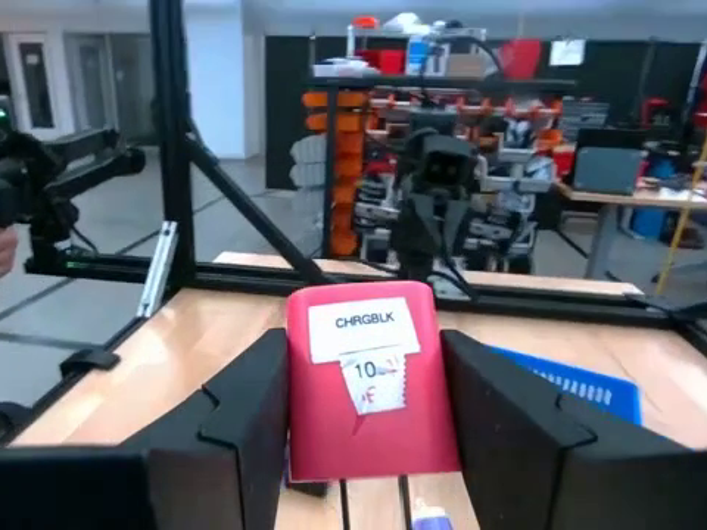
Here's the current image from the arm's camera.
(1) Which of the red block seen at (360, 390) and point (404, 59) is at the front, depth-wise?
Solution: It's the red block seen at (360, 390).
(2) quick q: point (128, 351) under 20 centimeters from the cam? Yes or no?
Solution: no
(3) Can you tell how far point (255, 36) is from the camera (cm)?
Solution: I'd say 439.5 centimeters.
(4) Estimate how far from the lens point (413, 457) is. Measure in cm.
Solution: 8.5 centimeters or so.
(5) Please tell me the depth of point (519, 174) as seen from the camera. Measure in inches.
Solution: Around 82.9 inches.
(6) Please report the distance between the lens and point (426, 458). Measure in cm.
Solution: Around 8.5 centimeters.
